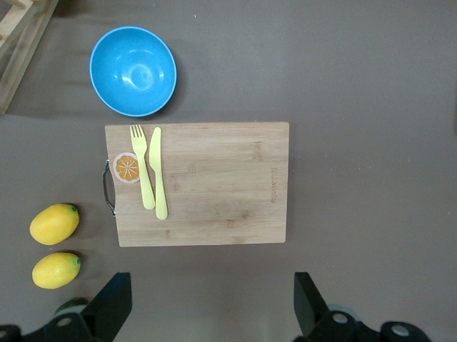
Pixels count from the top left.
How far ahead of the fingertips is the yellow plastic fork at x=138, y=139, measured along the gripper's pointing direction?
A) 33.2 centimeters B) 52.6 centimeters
A
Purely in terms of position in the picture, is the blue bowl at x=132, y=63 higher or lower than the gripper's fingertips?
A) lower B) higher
B
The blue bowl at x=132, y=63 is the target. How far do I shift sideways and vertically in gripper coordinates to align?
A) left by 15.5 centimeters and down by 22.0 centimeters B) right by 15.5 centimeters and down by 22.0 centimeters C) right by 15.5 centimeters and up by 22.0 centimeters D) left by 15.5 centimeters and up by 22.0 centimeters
D
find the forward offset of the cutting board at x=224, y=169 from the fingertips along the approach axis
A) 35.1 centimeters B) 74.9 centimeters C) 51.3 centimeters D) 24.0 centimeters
A
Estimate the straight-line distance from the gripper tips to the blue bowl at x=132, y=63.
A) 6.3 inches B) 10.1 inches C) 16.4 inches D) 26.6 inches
C
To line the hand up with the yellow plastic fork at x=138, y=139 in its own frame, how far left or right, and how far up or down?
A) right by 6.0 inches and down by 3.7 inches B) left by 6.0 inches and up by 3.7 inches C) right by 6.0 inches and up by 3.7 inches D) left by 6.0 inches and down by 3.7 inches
B
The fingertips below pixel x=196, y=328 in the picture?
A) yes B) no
B
